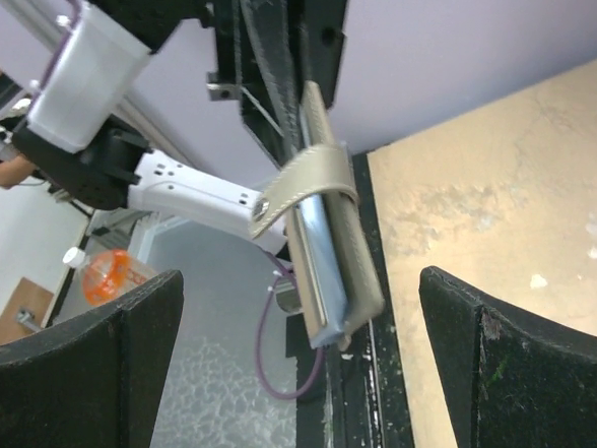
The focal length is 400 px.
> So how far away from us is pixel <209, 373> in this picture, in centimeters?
It's 63.3 centimetres away.
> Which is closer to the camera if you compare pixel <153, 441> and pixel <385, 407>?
Pixel <385, 407> is nearer the lens.
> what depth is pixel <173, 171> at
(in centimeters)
I'd estimate 47.3 centimetres.
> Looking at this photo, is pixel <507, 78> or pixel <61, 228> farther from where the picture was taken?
Pixel <61, 228> is further.
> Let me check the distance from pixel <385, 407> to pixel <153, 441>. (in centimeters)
About 37.6 centimetres.
